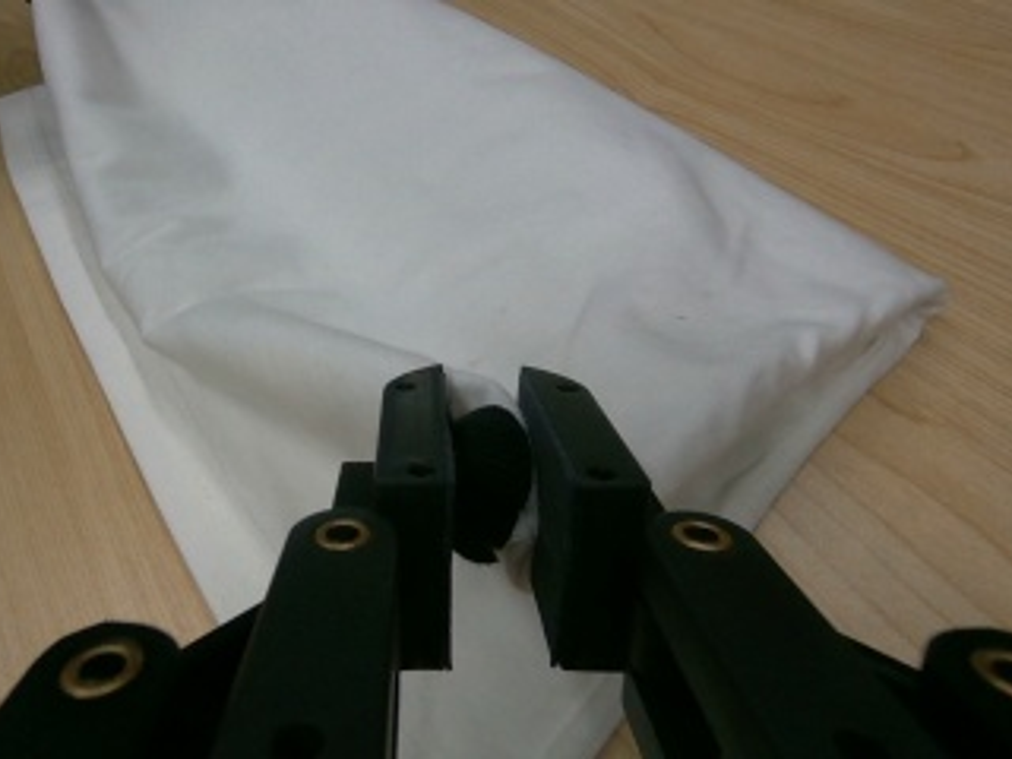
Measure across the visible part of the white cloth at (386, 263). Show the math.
Physical size ≈ 22.5 cm
Edges: (73, 318), (786, 194)
Size in the image = √((786 - 73)² + (318 - 194)²) = 724 px
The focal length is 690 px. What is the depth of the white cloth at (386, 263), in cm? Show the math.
Distance from the camera = focal length · physical size / size in the image = 690 · 22.5 / 724 = 21.4 cm
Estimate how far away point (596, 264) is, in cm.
18.8
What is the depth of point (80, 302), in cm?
23.2
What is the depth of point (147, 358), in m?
0.208
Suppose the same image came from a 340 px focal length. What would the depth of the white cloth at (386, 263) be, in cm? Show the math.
Distance from the camera = focal length · physical size / size in the image = 340 · 22.5 / 724 = 10.6 cm
